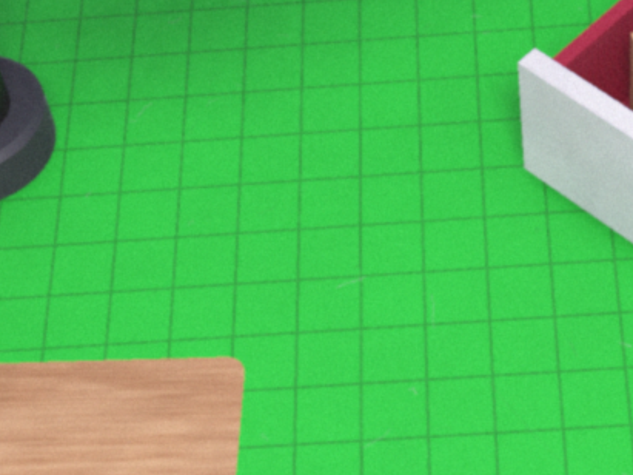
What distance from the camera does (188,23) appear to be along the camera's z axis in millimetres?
1112

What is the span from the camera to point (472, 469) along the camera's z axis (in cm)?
92.0

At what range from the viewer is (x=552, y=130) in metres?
0.96

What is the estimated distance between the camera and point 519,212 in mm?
1005
